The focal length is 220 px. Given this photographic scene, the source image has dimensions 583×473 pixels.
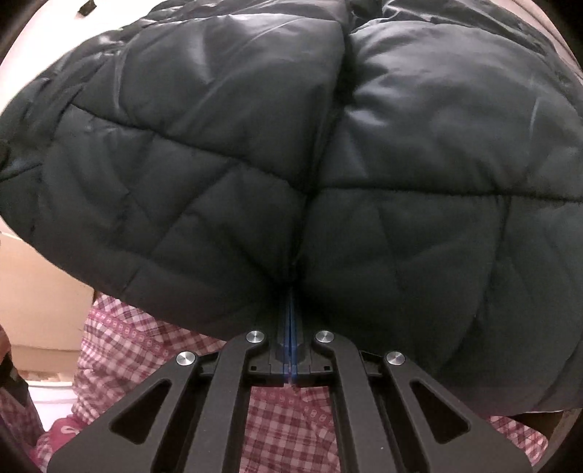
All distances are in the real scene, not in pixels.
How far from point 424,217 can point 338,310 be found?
54 mm

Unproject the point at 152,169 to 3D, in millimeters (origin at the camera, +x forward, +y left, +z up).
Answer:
(91, 66, 33)

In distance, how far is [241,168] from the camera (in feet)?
0.315

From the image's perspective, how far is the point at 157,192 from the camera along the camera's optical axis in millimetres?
92

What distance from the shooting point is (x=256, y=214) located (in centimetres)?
9.9

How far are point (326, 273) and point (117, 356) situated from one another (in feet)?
0.783

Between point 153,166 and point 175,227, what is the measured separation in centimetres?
3.3

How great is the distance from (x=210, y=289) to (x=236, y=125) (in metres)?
0.076

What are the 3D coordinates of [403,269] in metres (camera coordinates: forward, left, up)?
(0.081, -0.046, -0.012)

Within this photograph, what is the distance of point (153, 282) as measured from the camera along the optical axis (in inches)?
3.79

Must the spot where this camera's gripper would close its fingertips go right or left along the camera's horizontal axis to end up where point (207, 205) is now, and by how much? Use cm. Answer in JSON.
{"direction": "left", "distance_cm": 3.8}

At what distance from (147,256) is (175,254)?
1.7cm

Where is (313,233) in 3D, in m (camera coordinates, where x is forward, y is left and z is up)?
(0.101, -0.011, 0.002)

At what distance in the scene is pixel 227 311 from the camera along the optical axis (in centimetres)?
10.5

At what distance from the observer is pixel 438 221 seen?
0.070 metres

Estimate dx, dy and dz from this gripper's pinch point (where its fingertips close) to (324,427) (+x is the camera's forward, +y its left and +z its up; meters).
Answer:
(0.035, -0.034, -0.151)

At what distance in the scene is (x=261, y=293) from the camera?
0.351ft

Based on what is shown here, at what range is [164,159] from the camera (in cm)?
9.0

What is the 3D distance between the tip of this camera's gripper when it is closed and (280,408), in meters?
0.152

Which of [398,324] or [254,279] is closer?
[398,324]

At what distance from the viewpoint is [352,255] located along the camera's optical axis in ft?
0.294

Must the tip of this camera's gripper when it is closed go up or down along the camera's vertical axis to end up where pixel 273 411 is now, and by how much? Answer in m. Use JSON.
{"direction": "down", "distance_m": 0.145}
